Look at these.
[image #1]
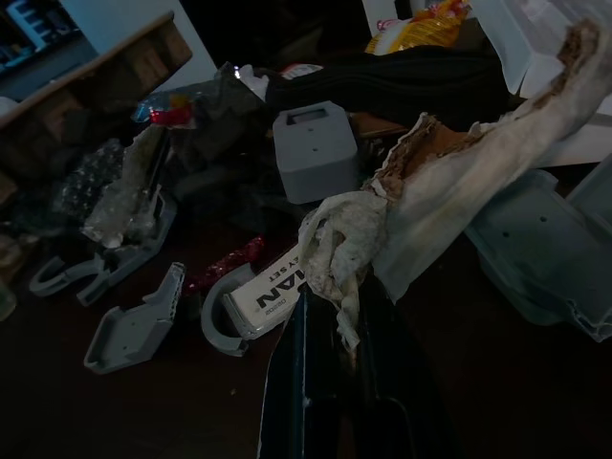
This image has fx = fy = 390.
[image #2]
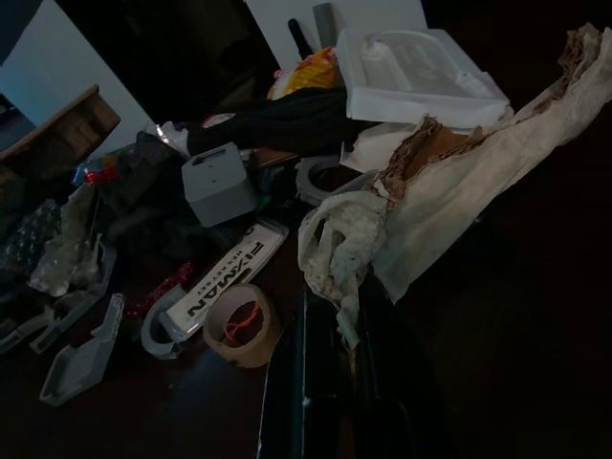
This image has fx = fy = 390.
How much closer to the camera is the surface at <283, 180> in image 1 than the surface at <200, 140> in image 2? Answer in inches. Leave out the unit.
6.9
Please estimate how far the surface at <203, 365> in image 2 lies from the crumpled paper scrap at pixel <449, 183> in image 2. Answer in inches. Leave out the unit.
7.9
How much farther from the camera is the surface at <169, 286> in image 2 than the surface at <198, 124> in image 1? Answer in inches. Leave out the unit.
2.1
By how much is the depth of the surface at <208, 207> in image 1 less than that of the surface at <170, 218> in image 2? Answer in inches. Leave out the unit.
2.0
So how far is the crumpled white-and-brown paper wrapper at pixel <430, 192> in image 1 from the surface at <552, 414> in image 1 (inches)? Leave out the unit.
4.3
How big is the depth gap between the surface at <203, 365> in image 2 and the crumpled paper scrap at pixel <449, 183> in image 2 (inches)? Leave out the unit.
5.4
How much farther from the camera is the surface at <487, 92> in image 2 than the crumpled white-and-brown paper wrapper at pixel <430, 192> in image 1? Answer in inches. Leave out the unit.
6.1
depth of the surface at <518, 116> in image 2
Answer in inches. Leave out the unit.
4.6
